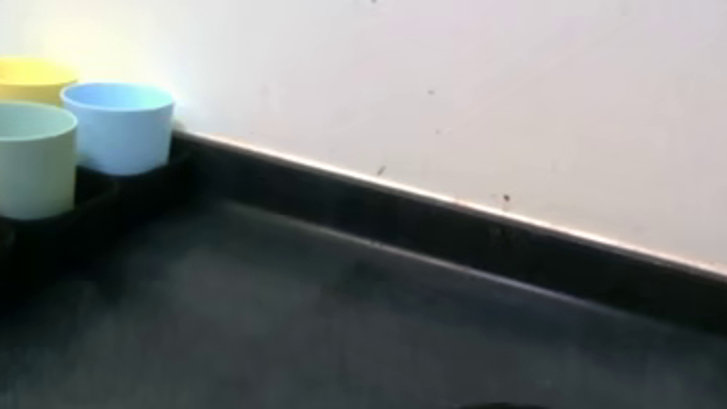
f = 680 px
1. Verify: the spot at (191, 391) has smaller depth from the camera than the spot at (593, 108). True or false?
True.
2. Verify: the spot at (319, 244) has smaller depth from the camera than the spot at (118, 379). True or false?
False.
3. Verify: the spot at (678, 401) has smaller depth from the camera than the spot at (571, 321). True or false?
True.
